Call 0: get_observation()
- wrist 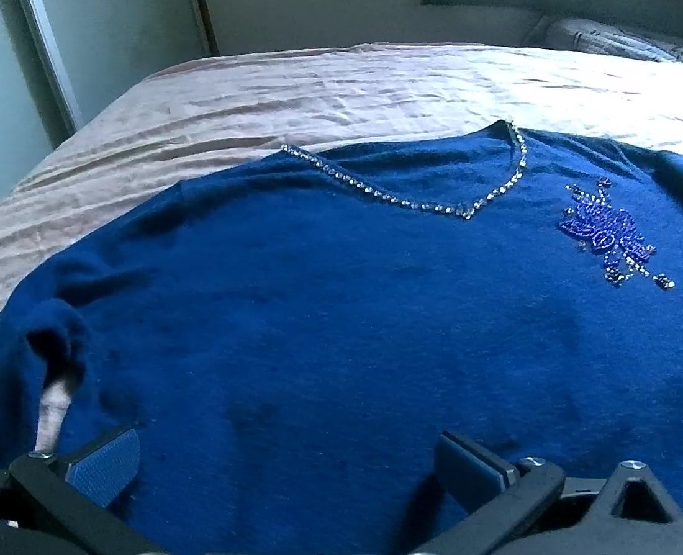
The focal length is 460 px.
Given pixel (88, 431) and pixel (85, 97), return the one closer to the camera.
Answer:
Pixel (88, 431) is closer.
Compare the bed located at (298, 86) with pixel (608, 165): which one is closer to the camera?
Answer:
Closer: pixel (608, 165)
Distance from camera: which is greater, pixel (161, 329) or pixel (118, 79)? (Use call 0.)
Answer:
Pixel (118, 79), by depth.
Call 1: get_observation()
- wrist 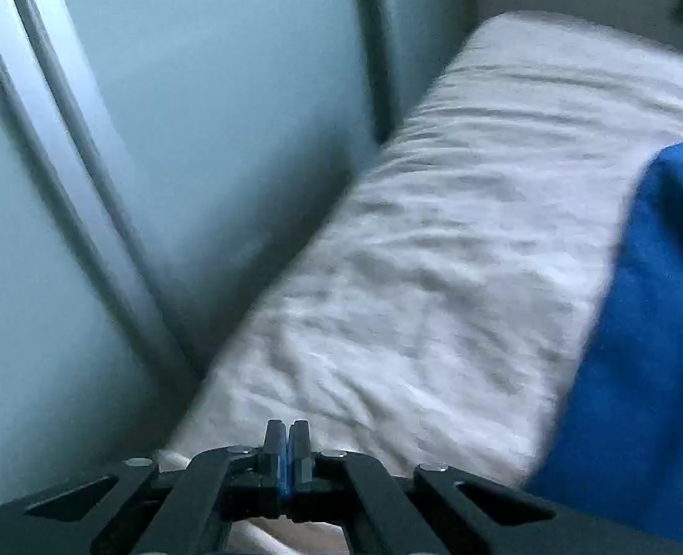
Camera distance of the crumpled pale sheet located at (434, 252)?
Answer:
It's roughly 245 mm from the lens.
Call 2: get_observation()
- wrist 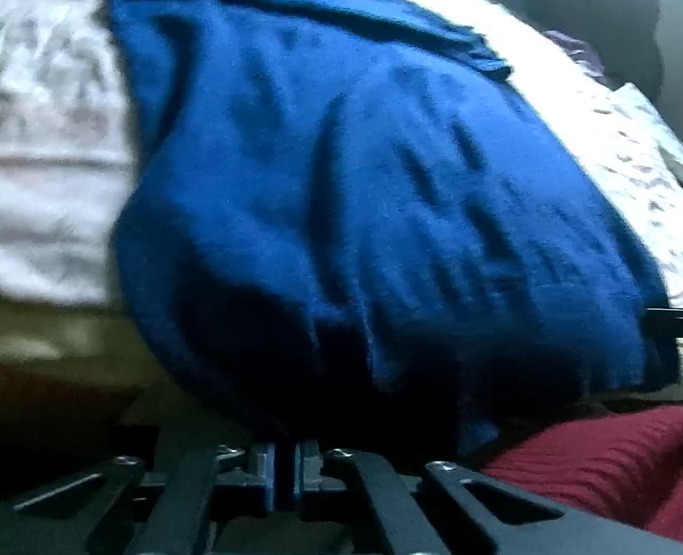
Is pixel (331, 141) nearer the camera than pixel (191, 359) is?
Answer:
no
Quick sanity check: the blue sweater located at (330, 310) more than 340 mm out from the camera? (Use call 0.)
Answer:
no
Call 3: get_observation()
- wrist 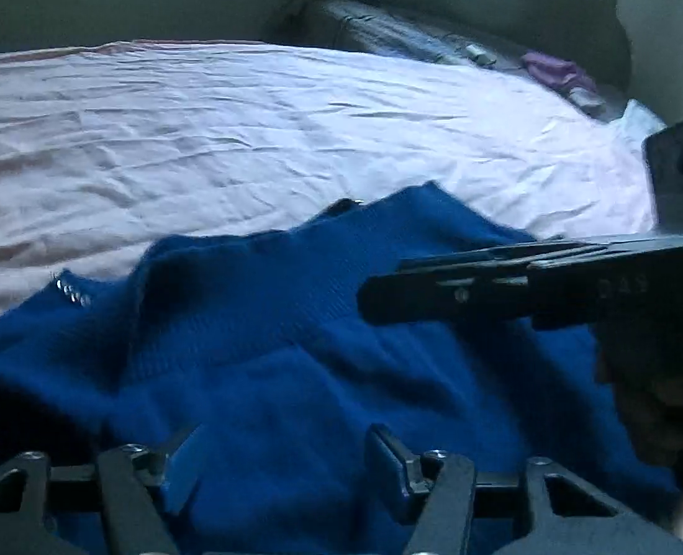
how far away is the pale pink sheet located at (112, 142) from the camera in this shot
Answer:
Estimated at 318 mm.
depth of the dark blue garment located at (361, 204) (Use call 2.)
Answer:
Approximately 174 mm.
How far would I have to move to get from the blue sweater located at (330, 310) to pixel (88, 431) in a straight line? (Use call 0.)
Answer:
roughly 121 mm
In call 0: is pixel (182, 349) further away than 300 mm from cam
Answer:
no
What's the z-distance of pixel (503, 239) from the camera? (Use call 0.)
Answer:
The camera is 246 mm from pixel (503, 239).
